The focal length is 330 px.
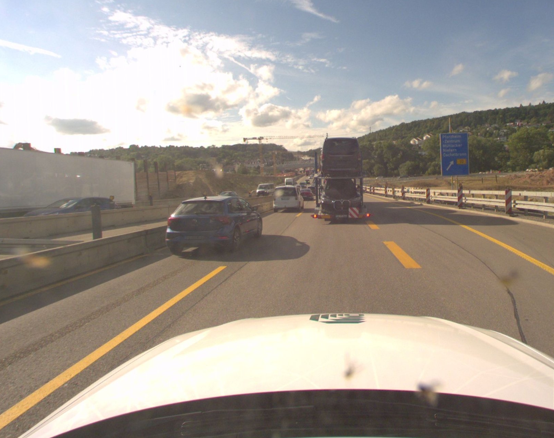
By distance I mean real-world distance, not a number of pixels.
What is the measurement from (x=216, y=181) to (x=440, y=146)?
50.1 m

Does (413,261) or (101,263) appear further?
(101,263)

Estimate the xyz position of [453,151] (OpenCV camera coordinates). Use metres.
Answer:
(12.44, -4.66, 21.46)

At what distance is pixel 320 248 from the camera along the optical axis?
868cm

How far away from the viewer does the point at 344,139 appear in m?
14.3

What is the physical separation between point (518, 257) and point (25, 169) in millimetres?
23089

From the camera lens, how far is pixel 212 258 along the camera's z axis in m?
8.30

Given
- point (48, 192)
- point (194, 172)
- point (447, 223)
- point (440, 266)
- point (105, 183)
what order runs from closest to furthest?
point (440, 266), point (447, 223), point (48, 192), point (105, 183), point (194, 172)

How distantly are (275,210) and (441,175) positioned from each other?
11.8 meters

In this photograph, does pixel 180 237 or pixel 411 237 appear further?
pixel 411 237

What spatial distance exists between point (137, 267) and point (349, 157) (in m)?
9.51

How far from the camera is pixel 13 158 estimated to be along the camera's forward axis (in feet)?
64.1

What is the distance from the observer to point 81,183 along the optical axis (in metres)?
23.3

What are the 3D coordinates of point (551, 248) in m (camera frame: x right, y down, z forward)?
(6.36, 0.73, 6.84)

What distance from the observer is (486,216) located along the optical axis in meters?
14.0

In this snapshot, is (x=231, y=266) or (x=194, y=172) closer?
(x=231, y=266)

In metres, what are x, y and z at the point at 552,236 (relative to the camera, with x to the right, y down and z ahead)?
(7.82, 0.54, 8.35)

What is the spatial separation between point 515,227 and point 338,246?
22.0 ft

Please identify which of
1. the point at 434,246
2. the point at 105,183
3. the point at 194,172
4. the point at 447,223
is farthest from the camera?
the point at 194,172

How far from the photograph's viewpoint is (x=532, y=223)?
36.4ft

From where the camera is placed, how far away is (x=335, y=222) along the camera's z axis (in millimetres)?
14861

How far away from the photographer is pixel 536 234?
28.7 feet

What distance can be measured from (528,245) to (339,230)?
609 centimetres
